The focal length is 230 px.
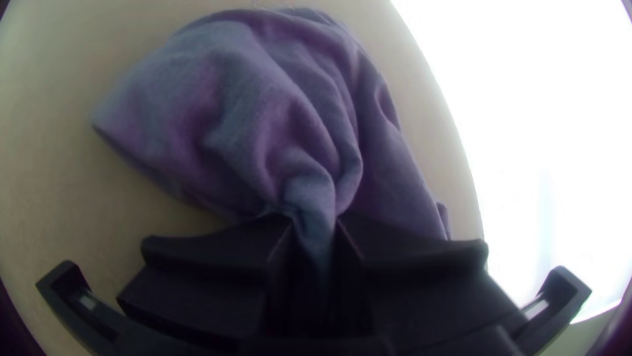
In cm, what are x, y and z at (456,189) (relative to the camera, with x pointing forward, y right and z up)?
(22.6, 16.3, -4.5)

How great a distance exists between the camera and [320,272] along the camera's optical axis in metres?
0.065

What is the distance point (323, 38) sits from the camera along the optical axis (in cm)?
10.6

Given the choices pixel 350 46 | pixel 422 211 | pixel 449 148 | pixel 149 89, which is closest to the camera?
pixel 149 89

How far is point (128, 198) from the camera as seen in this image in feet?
0.200

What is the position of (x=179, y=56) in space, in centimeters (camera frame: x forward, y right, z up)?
(6.7, -5.1, 3.5)

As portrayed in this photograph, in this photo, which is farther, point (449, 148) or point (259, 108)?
point (449, 148)

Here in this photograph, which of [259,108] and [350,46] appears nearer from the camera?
[259,108]

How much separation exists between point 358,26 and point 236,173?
0.177 m

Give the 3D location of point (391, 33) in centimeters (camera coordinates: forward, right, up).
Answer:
(22.3, 8.5, 13.4)

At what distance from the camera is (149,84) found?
0.061 metres

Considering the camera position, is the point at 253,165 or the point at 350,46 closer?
the point at 253,165

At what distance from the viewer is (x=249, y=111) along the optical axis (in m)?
0.067

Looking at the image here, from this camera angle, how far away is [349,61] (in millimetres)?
112

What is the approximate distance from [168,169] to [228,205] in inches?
0.96

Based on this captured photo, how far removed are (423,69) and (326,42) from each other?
7.82 inches

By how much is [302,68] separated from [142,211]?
88 millimetres

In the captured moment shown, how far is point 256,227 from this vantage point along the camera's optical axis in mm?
60

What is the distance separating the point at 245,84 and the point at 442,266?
7.3cm

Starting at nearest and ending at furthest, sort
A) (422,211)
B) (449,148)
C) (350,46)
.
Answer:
(422,211), (350,46), (449,148)

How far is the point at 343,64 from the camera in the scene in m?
0.111

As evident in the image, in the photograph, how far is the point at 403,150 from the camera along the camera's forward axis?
105 millimetres

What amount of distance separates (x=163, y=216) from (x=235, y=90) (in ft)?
0.171
